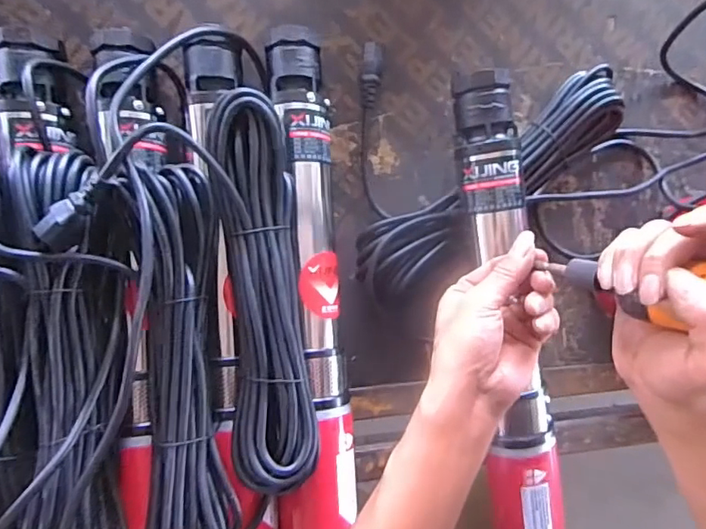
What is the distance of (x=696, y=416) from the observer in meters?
0.299

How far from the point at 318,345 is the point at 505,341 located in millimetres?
204

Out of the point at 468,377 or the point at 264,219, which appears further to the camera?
the point at 264,219

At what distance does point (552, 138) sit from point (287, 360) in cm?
36.0

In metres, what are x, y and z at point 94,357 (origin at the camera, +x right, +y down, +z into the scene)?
(-0.212, 0.078, 0.449)

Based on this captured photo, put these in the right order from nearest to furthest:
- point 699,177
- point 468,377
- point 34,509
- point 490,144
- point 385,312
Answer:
point 468,377
point 34,509
point 490,144
point 385,312
point 699,177

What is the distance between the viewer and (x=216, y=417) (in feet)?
1.546

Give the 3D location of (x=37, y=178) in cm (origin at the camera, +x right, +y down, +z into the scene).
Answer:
(-24.6, -6.6, 44.0)

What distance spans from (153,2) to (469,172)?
1.181 feet

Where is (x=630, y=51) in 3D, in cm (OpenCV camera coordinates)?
(32.8, -25.0, 63.4)

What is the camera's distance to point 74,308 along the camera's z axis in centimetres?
44.2

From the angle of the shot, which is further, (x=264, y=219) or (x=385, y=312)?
(x=385, y=312)

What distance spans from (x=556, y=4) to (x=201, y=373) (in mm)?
554

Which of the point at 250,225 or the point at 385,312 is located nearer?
the point at 250,225

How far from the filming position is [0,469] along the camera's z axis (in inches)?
17.41

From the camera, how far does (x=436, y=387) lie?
36.3 centimetres

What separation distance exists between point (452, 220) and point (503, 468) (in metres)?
0.261

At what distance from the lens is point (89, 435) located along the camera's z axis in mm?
437

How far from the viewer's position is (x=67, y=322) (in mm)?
438

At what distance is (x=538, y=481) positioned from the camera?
51.7cm

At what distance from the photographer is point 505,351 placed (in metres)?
0.373

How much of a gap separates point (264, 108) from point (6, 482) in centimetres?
37.3

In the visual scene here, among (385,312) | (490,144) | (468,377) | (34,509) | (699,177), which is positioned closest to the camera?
(468,377)
